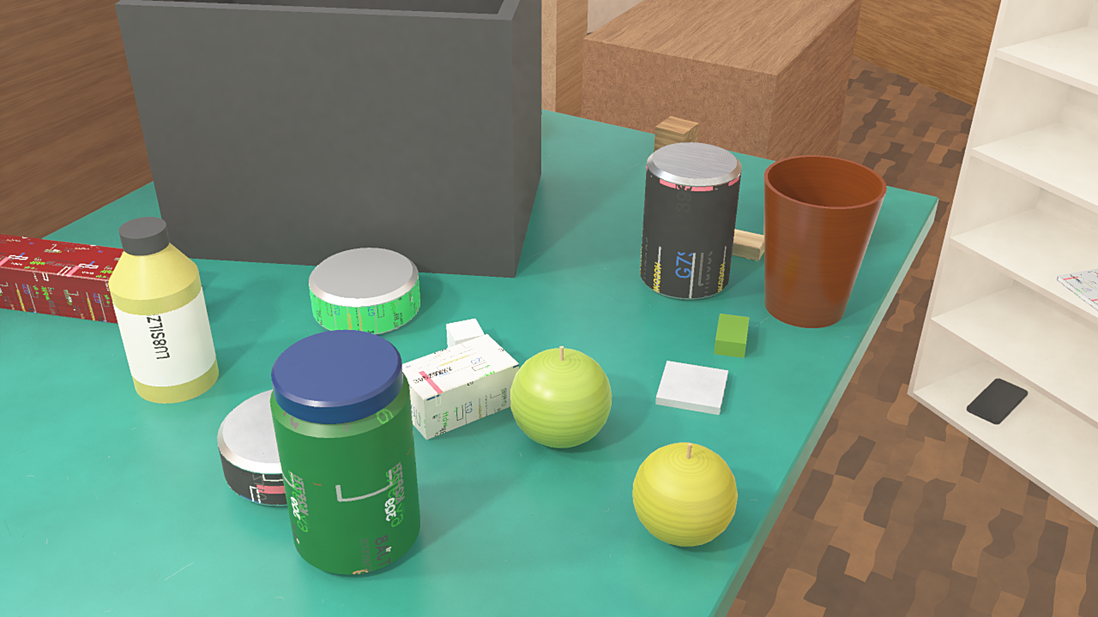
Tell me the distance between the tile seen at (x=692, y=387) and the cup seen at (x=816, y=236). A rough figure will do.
6 inches
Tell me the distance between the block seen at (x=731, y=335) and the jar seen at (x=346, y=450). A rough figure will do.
14 inches
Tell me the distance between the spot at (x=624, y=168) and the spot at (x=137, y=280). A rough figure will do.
21 inches
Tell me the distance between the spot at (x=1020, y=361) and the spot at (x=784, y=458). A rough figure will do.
58 inches
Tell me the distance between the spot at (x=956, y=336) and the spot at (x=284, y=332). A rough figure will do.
63 inches
